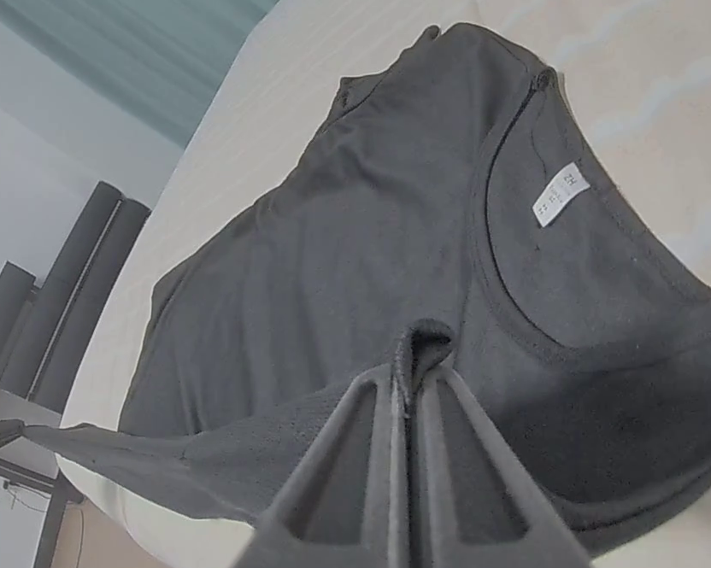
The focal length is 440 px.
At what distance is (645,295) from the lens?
15.7 centimetres

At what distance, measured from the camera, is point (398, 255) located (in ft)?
0.957

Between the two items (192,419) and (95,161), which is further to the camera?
(95,161)

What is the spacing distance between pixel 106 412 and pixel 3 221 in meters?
1.957

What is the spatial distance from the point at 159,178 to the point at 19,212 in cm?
85.2

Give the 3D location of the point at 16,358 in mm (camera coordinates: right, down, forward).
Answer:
(-1565, 440, 1866)

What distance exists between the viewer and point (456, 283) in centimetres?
23.9

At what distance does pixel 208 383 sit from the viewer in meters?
0.404

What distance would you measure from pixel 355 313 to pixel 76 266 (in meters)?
2.286

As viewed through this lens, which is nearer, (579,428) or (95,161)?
(579,428)

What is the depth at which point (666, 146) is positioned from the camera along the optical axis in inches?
6.71

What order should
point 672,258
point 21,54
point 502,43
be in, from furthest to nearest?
point 21,54 → point 502,43 → point 672,258

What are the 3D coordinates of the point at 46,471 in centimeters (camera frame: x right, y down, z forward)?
(-148.1, 99.9, 196.3)

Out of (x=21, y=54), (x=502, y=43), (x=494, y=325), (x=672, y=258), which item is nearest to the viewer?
(x=672, y=258)

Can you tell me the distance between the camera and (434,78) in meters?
0.314

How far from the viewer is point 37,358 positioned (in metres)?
1.930

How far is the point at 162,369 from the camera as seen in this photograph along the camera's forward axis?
50.6 cm

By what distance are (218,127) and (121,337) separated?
50.7 cm

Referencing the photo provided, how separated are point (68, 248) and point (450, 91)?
7.726 feet

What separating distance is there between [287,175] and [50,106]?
7.850ft

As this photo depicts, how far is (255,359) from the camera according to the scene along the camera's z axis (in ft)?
1.184

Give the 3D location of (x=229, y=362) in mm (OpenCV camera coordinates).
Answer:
(-108, 71, 392)

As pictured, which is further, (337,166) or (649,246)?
(337,166)
